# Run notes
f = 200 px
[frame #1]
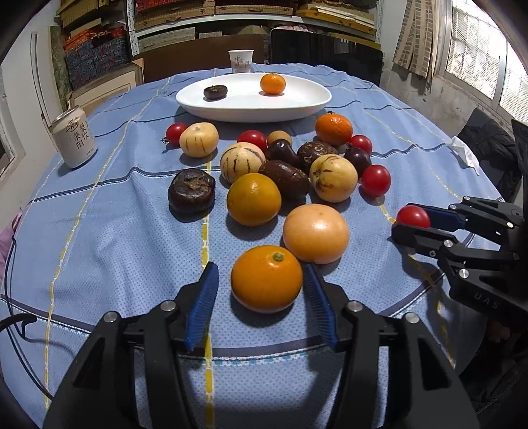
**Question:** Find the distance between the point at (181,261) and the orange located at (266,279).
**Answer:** 6.8 cm.

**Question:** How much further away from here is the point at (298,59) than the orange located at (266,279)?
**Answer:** 236.9 cm.

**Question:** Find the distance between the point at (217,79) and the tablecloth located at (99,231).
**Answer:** 36.8 cm.

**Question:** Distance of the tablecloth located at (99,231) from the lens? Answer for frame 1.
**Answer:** 14.0 cm.

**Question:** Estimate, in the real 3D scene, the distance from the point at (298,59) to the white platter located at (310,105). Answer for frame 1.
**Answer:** 329.3 cm.

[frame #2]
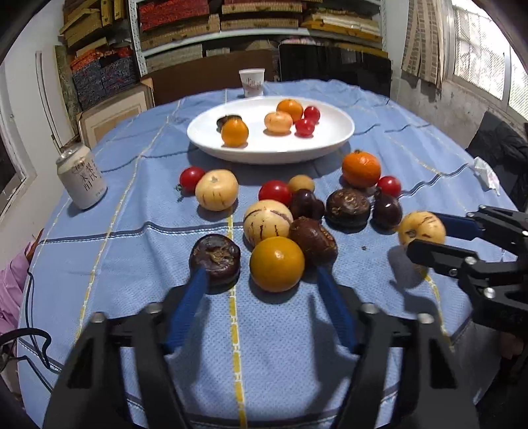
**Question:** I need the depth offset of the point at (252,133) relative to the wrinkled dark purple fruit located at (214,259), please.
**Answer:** 16.4 cm.

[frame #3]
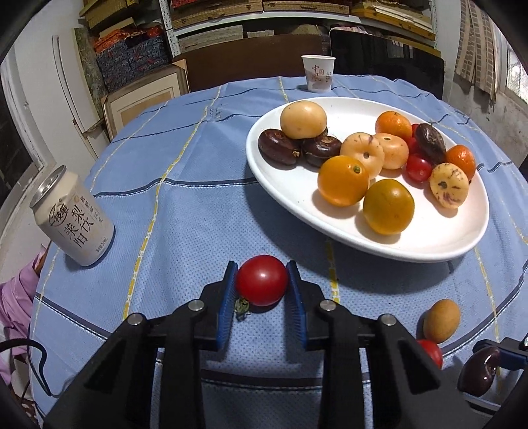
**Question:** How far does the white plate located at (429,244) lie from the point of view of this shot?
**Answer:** 11.2 cm.

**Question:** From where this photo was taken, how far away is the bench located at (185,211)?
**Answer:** 17.2 cm.

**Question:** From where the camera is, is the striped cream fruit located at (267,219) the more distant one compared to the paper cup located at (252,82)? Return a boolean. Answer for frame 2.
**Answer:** False

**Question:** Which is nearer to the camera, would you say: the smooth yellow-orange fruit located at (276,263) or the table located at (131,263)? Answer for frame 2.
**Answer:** The smooth yellow-orange fruit.

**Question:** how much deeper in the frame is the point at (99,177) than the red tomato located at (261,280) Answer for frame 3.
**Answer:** 14.0 cm.

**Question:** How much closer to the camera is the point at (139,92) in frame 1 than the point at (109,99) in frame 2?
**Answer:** 46.0 cm.

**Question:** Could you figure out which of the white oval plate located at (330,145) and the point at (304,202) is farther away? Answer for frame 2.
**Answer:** The white oval plate located at (330,145).

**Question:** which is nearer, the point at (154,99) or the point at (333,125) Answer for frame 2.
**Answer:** The point at (333,125).

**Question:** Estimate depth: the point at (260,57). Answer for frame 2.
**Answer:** 104.1 cm.

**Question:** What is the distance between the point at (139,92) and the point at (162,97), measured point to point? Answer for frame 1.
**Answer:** 18.9 cm.

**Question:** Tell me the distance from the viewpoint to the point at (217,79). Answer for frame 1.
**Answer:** 34.4 cm.

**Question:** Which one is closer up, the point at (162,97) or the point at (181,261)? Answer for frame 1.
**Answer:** The point at (181,261).

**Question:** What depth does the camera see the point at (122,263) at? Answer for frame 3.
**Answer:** 14.8 cm.

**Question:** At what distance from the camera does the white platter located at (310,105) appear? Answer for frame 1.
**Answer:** 22.0 cm.

